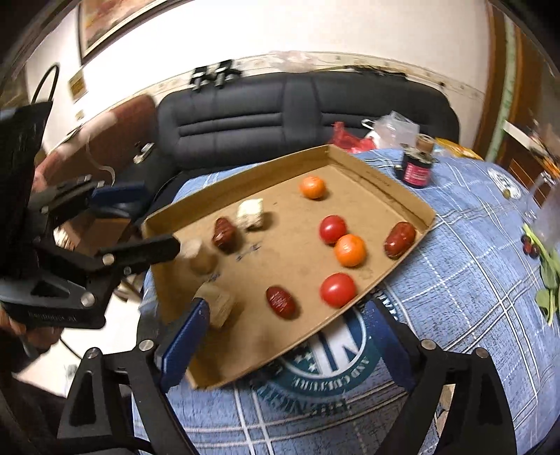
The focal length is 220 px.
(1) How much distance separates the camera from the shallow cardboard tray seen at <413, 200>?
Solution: Approx. 23.6 cm.
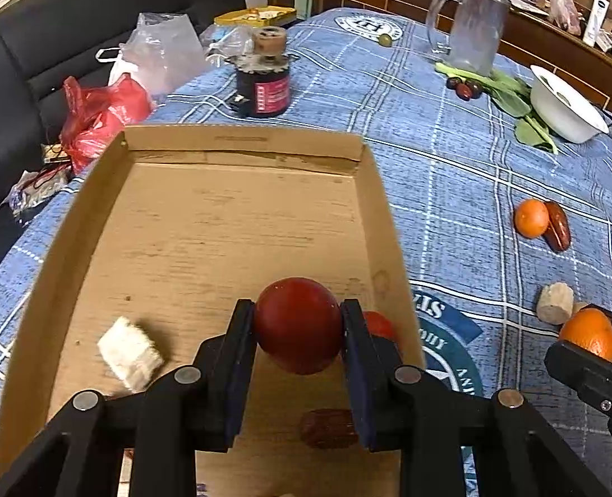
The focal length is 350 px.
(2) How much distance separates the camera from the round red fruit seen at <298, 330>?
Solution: Approx. 10.4 cm.
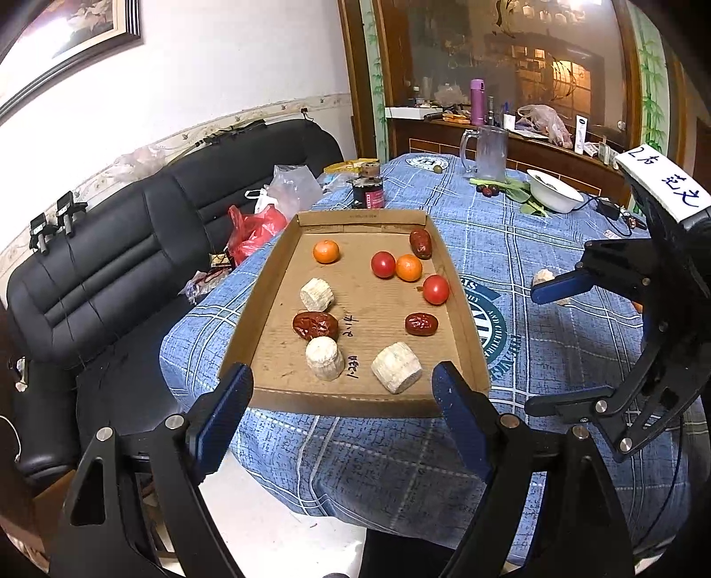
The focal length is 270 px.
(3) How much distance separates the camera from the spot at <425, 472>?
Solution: Approx. 15.6 cm.
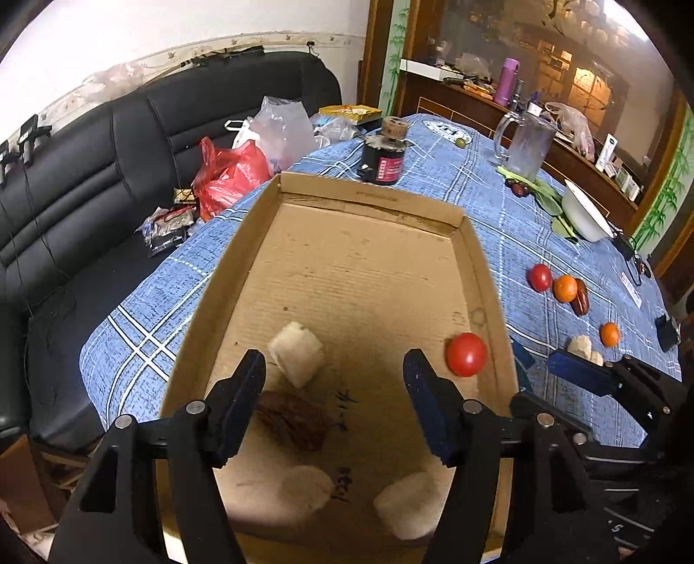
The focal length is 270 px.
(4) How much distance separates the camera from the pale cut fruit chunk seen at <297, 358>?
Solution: Approx. 14.2 cm.
